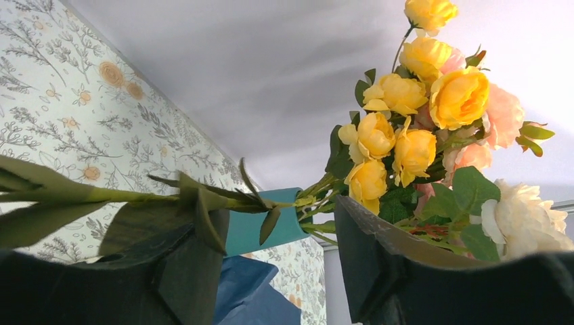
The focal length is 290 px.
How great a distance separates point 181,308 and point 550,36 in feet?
1.999

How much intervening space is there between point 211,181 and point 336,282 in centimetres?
64.0

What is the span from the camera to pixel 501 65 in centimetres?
47.9

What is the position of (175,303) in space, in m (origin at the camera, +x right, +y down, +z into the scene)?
(-0.029, 0.035, 0.074)

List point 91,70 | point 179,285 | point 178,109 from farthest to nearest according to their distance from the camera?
point 178,109
point 91,70
point 179,285

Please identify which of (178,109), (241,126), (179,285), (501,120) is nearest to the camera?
(179,285)

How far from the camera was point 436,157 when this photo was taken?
0.319m

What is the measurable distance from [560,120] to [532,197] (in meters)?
0.540

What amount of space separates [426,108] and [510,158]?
536mm

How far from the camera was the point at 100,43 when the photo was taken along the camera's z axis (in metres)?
0.433

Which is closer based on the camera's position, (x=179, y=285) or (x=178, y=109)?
(x=179, y=285)

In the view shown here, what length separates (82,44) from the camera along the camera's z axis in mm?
407

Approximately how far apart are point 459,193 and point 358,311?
0.570 feet

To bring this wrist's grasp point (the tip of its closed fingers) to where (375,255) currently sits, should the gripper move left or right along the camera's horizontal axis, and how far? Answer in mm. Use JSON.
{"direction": "right", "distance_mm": 27}

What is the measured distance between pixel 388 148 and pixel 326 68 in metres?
0.259

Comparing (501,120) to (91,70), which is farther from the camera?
(91,70)

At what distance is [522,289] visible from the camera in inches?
1.40

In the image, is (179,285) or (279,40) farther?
(279,40)

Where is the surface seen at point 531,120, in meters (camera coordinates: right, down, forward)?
(0.485, -0.091, 0.574)

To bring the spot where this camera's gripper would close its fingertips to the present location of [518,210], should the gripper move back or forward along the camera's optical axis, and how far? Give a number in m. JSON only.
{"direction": "forward", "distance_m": 0.045}

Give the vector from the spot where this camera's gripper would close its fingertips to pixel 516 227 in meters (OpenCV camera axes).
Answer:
(0.153, 0.023, 0.042)

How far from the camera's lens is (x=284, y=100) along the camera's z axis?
55.5cm

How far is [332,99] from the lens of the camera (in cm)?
55.4

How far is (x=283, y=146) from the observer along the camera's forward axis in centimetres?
65.6

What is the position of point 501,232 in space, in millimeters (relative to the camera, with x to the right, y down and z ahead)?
(146, 46, 197)

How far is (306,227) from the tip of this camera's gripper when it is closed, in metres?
0.246

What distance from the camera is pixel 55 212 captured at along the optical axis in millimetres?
111
